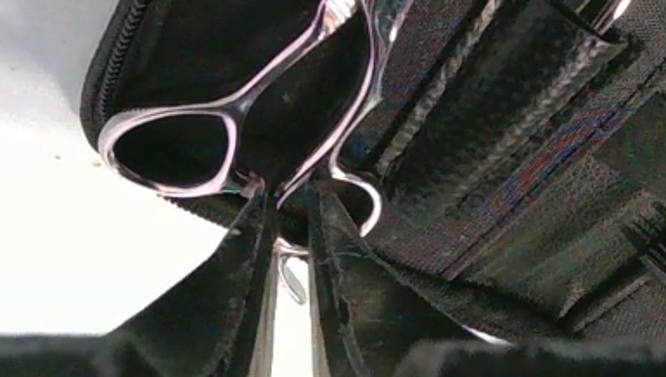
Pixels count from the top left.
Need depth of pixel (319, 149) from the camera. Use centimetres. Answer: 14.1 cm
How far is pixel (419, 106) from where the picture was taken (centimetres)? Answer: 13.9 cm
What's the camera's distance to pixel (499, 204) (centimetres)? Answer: 15.6 cm
